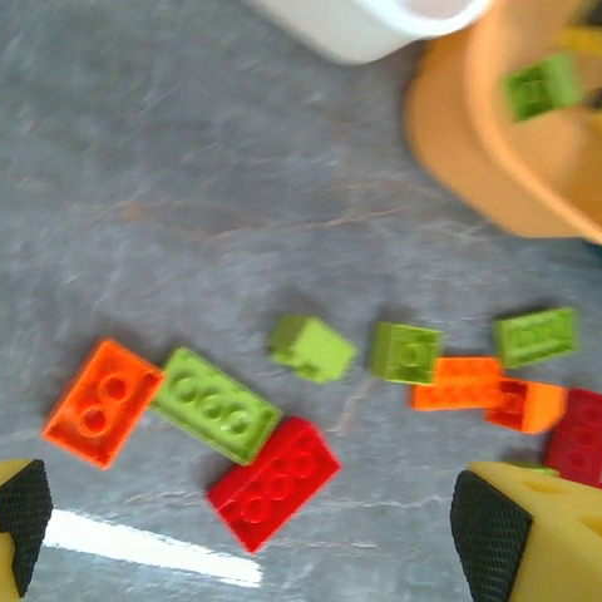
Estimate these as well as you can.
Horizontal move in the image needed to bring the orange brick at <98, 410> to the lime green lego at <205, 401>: right.
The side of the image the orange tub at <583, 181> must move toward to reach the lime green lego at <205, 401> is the left.
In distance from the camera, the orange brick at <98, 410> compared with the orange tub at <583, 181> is closer.
